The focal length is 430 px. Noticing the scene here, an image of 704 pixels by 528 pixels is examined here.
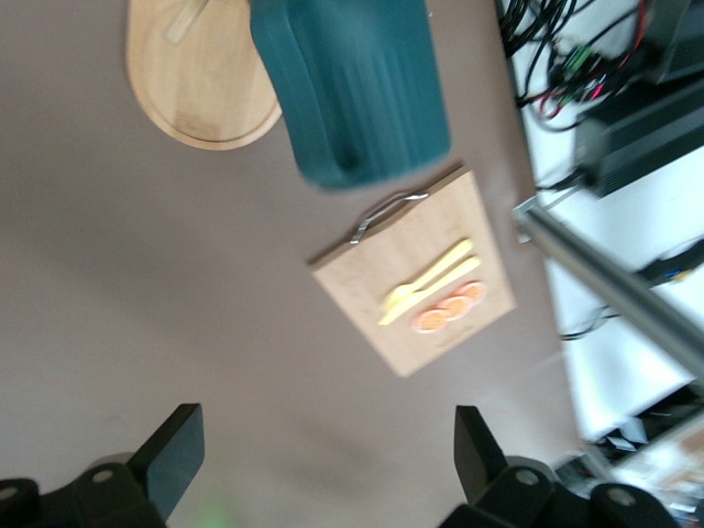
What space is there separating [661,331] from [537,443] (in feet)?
3.231

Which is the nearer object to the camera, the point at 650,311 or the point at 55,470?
the point at 650,311

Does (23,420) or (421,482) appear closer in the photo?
(23,420)

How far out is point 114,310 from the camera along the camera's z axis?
0.496 metres

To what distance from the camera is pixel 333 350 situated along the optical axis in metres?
0.680

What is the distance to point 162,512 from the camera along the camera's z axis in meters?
0.118

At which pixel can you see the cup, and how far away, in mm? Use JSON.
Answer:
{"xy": [352, 88], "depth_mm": 175}

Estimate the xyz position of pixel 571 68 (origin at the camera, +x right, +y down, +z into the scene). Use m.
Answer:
(0.263, -0.244, 0.515)

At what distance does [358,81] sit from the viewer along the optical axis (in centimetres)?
17.4

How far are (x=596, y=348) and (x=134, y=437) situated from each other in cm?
100.4

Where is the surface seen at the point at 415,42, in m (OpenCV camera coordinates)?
(0.025, -0.096, 0.180)

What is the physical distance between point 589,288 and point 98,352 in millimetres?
622

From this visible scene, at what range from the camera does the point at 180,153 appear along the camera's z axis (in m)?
0.417

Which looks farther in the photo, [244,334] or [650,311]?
[244,334]

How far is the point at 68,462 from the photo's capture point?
62.0cm

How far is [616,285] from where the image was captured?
50.2 centimetres

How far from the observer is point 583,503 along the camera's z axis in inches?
3.96

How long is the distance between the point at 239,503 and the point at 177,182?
2.347ft
